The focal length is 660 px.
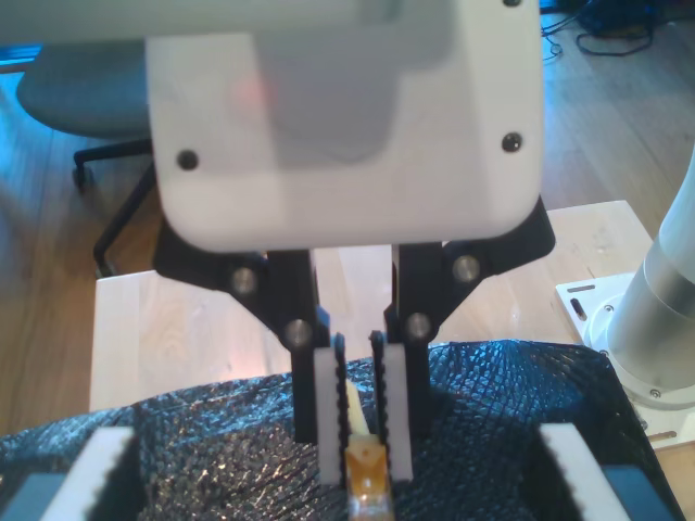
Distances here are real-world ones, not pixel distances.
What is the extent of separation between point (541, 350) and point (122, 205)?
1361mm

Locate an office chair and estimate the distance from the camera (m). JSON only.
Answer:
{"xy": [87, 98], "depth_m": 1.332}

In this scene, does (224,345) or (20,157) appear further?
(20,157)

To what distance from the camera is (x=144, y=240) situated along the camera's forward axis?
69.01 inches

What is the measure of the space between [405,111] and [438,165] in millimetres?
12

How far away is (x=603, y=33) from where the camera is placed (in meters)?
2.328

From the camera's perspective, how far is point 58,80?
1.366 meters

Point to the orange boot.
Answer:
(367,468)

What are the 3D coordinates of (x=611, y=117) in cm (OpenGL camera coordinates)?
(80.4, 45.2, -204.3)

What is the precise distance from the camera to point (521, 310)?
0.674 meters

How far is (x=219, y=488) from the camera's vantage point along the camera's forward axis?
18.54 inches

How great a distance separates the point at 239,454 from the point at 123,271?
1304mm

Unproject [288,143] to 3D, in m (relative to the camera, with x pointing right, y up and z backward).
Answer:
(-0.011, 0.023, -0.125)

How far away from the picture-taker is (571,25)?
2.361 metres

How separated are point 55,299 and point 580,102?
64.08 inches

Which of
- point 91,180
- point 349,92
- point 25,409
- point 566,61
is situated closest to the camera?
point 349,92

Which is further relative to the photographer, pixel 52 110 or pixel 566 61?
pixel 566 61

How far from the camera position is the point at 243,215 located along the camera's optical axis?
0.128 m

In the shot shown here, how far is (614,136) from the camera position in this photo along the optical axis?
1.987m
